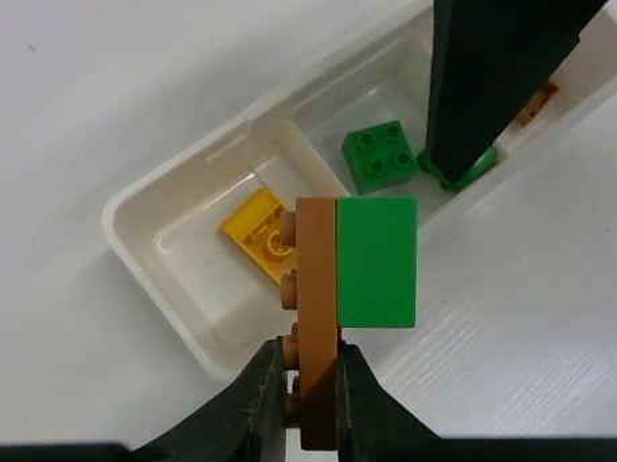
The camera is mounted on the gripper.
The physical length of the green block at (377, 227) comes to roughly 3.0 cm.
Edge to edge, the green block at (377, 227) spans 1.8 cm.
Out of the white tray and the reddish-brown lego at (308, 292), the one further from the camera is the white tray.
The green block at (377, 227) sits 12.1 cm from the camera.
